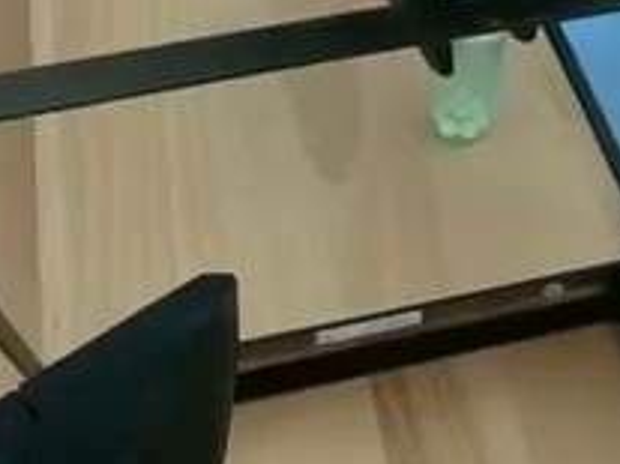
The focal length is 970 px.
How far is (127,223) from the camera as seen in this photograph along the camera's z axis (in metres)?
0.336

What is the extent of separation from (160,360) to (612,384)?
289mm

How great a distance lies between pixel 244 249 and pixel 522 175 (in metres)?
0.101

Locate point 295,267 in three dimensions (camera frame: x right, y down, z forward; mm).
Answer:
(-4, 11, 323)

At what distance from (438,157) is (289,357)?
0.089 metres

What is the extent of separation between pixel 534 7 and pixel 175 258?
0.169 metres

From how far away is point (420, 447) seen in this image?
1.097ft

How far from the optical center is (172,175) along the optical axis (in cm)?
34.7

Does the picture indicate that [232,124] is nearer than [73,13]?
Yes

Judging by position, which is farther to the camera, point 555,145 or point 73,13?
point 73,13

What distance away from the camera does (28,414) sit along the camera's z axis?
74 millimetres

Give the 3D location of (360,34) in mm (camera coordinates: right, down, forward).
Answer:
(10, -40, 194)

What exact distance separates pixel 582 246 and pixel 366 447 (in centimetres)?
10.0

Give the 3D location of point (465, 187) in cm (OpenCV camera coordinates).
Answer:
(5.5, -1.6, 33.7)

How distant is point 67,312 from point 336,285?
0.087 meters

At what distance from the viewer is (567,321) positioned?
1.163ft

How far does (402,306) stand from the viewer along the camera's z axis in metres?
0.313

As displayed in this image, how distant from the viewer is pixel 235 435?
1.117 feet

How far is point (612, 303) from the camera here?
1.145 ft

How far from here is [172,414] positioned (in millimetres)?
82
